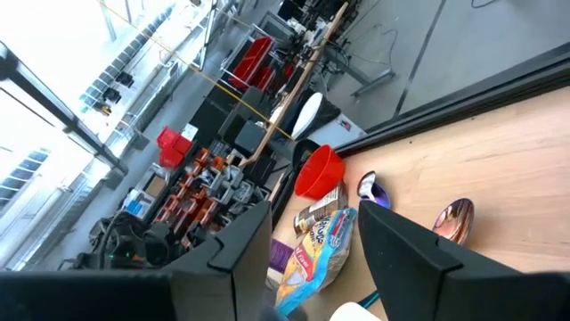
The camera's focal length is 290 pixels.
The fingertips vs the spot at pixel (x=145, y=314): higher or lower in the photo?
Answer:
Higher.
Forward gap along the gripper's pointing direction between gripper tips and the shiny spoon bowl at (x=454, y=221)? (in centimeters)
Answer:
12.2 cm.
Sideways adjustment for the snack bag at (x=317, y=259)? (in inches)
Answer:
Right: 1.0 in.
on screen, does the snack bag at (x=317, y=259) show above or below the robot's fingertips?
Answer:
Below.
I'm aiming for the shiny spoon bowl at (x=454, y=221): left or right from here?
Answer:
Right.
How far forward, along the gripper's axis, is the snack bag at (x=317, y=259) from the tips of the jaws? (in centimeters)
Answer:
17.8 cm.
